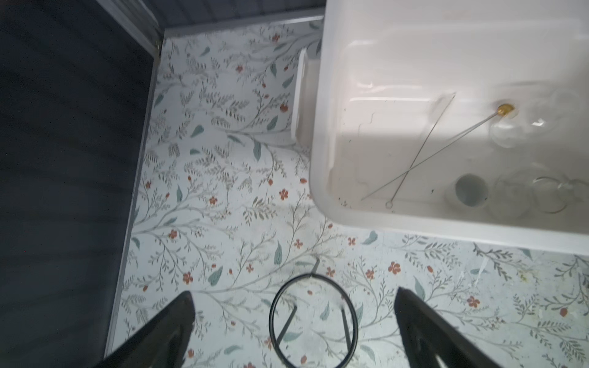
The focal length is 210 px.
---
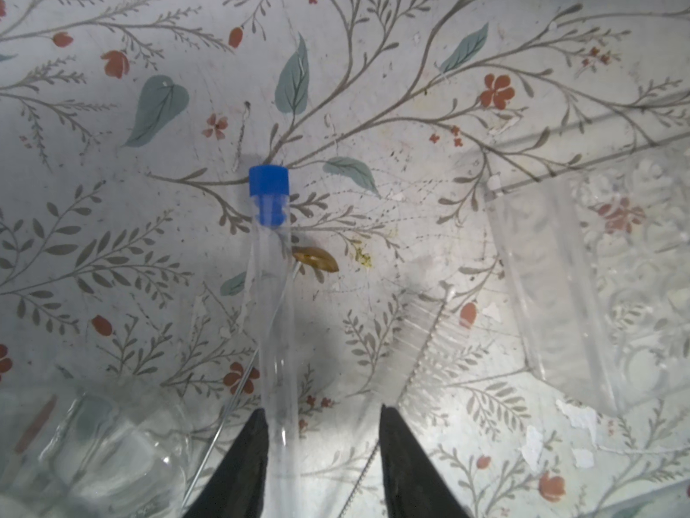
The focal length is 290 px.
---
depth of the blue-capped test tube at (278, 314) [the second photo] 123 millimetres
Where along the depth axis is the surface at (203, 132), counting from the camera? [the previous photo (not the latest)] 396 millimetres
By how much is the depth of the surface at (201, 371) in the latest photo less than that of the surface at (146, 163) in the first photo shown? 282 millimetres
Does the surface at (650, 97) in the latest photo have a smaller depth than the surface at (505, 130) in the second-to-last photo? yes
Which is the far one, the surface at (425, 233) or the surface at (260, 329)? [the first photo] the surface at (260, 329)
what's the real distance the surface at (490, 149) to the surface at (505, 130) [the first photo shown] 36 millimetres
